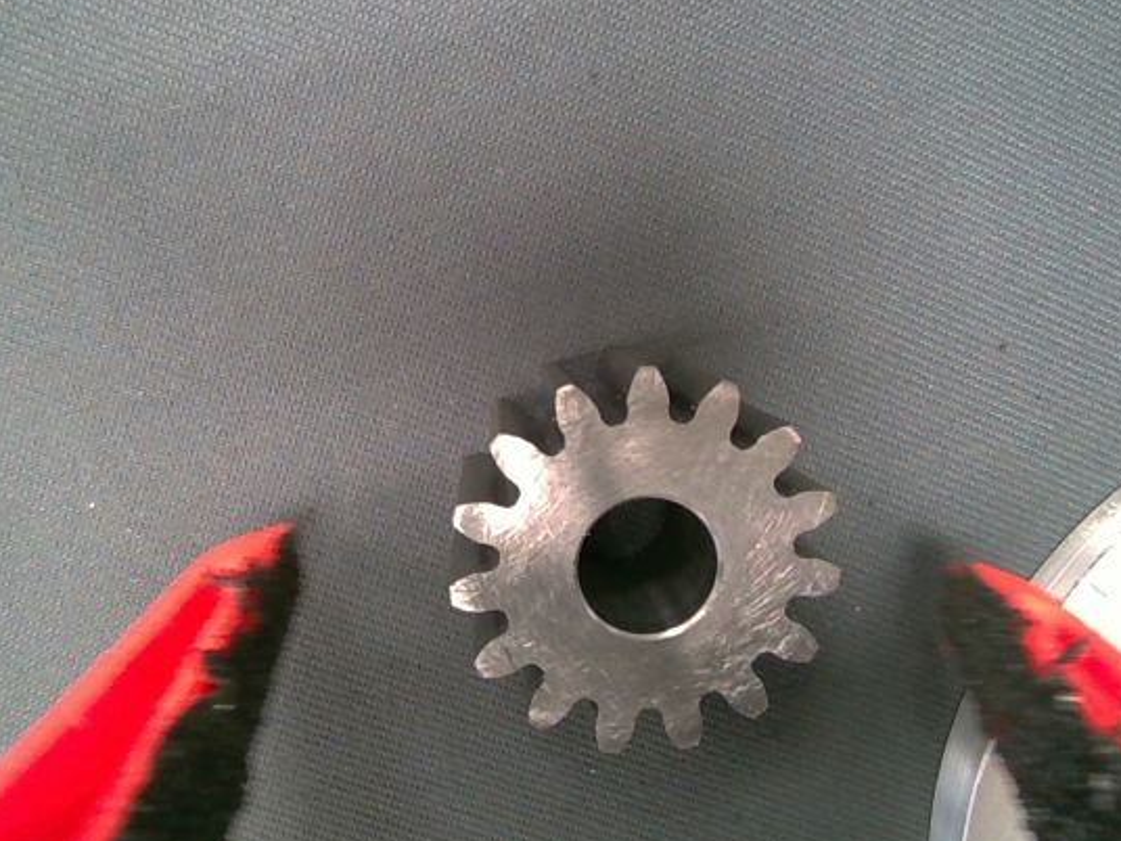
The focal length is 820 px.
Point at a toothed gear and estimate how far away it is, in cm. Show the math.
Pixel: (687, 463)
Endpoints: (632, 380), (651, 706)
Apparent size = √((651 − 632)² + (706 − 380)²) = 327 px
Actual size ≈ 3.8 cm
Distance = focal length × actual size / apparent size = 820 × 3.8 / 327 = 9.5 cm
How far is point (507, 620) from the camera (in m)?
0.09
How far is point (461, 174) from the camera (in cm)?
10.4
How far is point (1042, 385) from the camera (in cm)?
11.3
